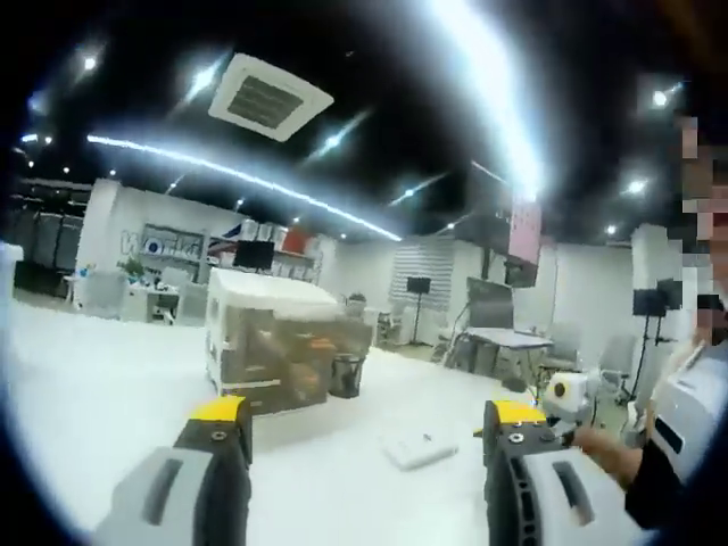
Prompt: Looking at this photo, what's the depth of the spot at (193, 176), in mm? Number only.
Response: 2818

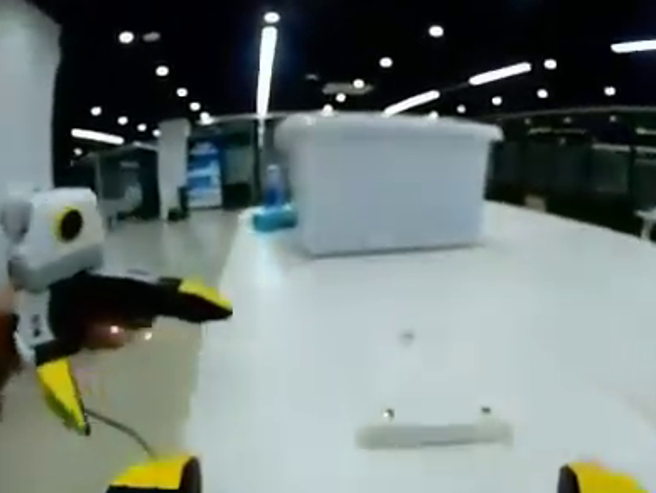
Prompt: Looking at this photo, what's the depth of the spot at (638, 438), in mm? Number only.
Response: 141

